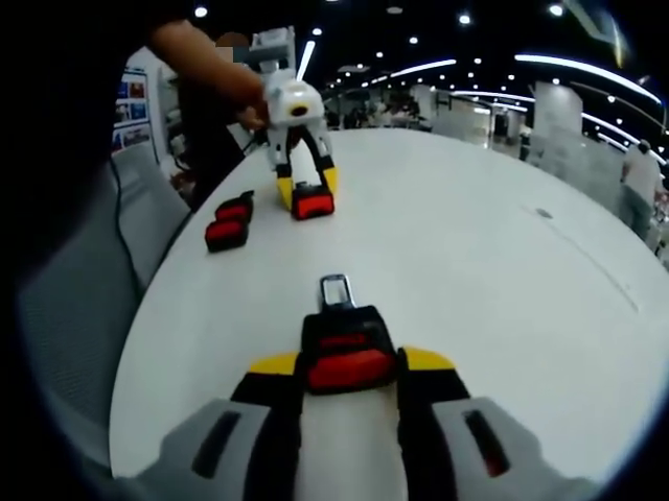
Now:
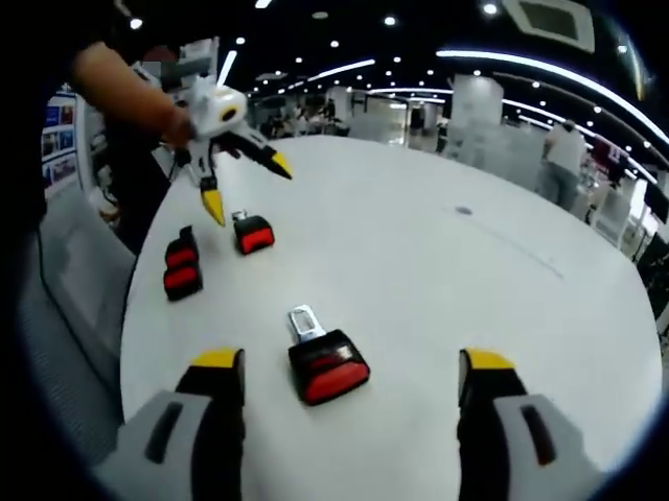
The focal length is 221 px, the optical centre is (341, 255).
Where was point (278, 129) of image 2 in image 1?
[362, 122]
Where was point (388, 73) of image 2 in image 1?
[470, 75]
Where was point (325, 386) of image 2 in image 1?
[333, 372]
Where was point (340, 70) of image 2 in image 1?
[422, 68]
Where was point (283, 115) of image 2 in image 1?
[367, 108]
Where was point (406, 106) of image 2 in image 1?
[489, 112]
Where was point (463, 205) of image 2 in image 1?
[540, 208]
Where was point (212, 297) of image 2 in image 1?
[252, 255]
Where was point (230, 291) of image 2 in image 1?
[272, 252]
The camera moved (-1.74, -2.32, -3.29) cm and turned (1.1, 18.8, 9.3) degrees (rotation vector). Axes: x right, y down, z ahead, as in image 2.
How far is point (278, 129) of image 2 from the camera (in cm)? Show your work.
Same point in image 1: (362, 122)
Lens distortion: too large to triangulate
Estimated depth ≈ 469.5 cm
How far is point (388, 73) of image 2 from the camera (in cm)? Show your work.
Same point in image 1: (470, 75)
Lens distortion: too large to triangulate
Estimated depth ≈ 446.6 cm
